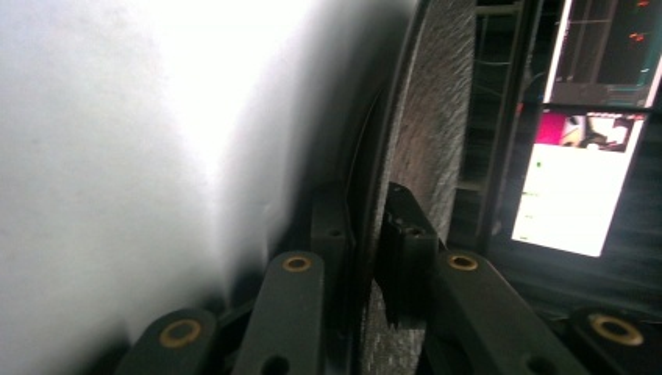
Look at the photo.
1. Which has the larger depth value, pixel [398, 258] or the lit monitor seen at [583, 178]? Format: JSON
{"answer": "lit monitor seen at [583, 178]"}
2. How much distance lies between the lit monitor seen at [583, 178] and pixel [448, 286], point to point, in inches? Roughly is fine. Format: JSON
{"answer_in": 66}
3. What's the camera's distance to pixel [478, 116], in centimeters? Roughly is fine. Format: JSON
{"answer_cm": 151}
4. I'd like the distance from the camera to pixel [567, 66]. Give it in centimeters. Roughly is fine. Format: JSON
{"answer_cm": 131}
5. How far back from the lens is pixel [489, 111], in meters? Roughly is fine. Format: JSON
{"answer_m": 1.48}
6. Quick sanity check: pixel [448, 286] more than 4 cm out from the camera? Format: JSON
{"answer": true}
